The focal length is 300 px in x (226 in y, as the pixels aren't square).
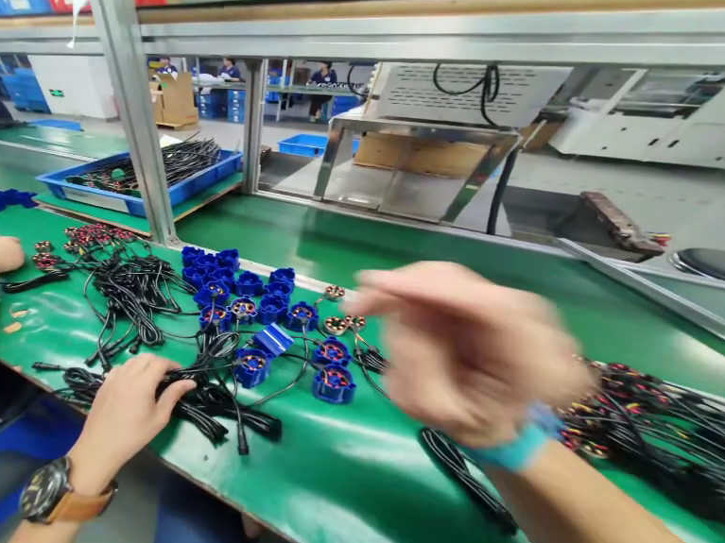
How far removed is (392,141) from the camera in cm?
132.1

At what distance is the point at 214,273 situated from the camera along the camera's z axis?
498 mm

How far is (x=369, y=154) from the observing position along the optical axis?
4.373 ft

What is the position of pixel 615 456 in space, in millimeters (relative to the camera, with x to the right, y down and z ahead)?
(268, 283, 516)

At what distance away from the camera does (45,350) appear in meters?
0.313

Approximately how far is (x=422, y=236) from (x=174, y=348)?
77.2cm

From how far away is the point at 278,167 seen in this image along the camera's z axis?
142.4 centimetres

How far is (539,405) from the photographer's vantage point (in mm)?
218

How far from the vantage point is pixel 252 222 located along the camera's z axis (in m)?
0.810

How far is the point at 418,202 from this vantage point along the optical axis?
111.1cm

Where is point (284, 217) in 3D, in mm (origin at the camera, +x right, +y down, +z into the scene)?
(-216, -206, 843)

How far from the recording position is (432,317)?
0.462 feet

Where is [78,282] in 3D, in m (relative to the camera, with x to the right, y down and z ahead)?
(-0.532, 0.037, 0.430)
